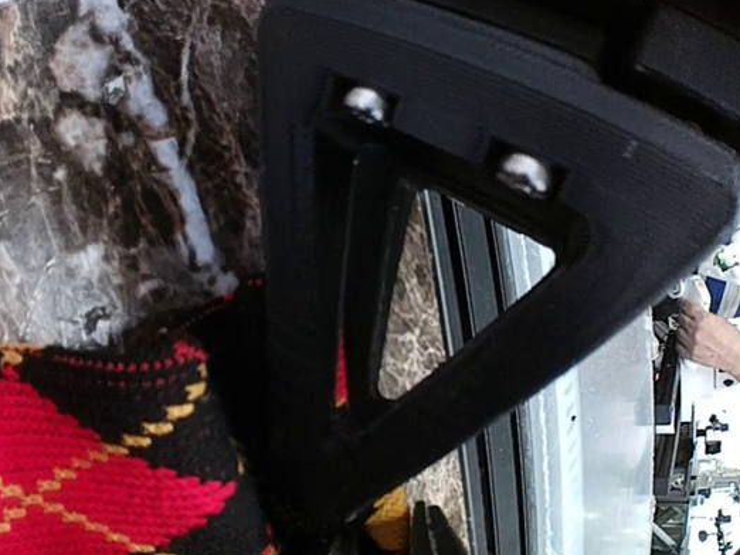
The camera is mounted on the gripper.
How far off is the sock @ (58, 480) from the spot at (532, 2)? Tell me briefly.
=> approx 0.080 m
Checking: how far is the spot at (735, 470) from my camera right now? Answer in a sentence.
=> I'd estimate 2.104 m.
How far back is the spot at (511, 455) relative to the spot at (401, 330), as seen by the camera? Answer in a sentence.
=> I'd say 0.049 m.
